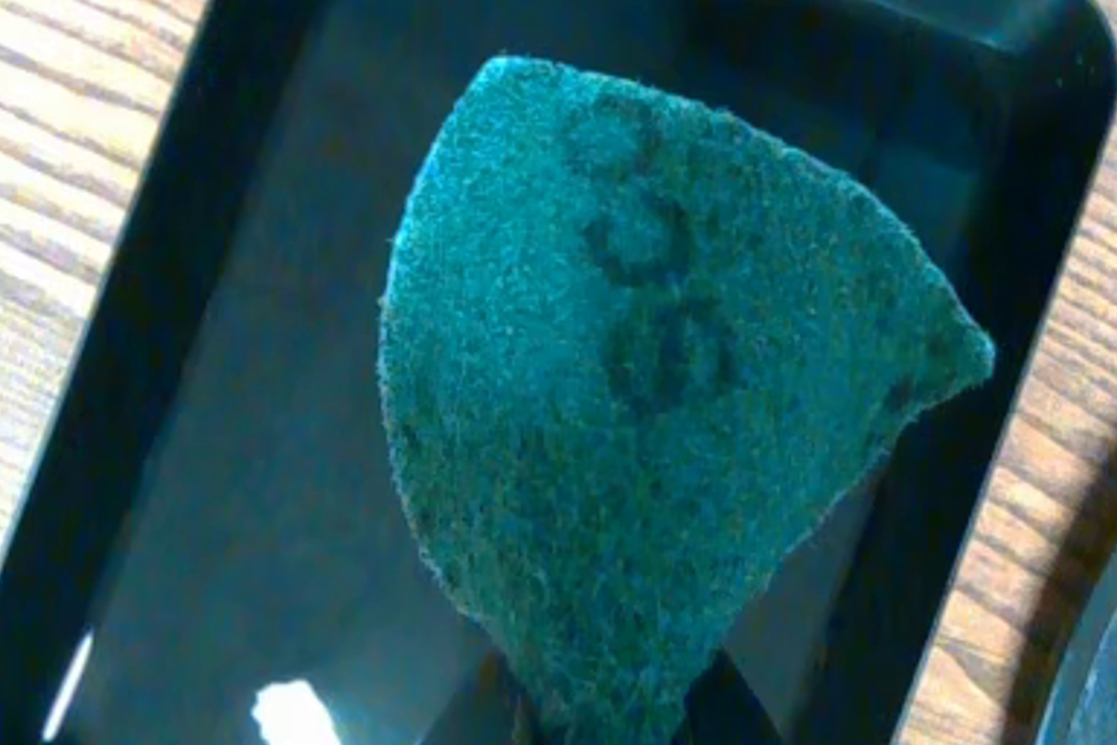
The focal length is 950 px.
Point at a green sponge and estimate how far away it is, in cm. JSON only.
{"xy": [676, 327], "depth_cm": 7.6}
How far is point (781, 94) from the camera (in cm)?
23.7
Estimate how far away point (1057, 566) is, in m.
0.242
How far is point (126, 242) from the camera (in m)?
0.191
